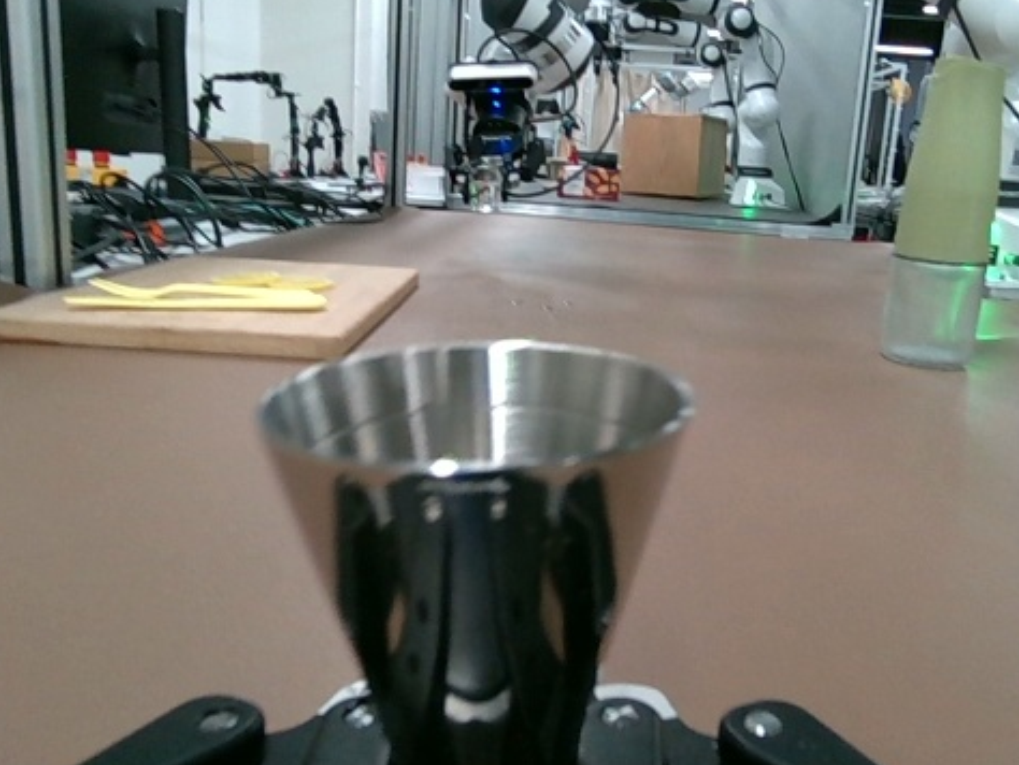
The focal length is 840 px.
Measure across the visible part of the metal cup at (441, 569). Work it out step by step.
Real size ≈ 3.3 cm
Endpoints: (299, 522), (609, 625)
Size in pixels = √((609 - 299)² + (625 - 522)²) = 327 px
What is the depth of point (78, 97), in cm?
118.5
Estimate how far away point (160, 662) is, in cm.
22.9
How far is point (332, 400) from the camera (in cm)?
10.0
